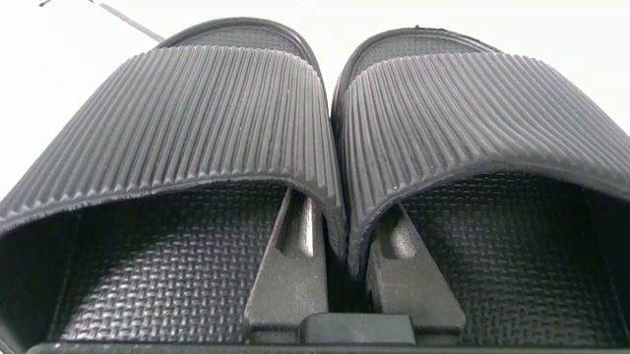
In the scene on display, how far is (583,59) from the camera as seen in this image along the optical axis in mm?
299

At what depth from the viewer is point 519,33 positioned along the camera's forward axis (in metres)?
0.32

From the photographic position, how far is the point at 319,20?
361mm

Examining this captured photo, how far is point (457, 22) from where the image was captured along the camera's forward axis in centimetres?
33.7

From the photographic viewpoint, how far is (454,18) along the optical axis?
13.45 inches

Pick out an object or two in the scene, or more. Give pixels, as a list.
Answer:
- black slippers (218, 108)

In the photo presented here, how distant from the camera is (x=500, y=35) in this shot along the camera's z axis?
0.32 meters
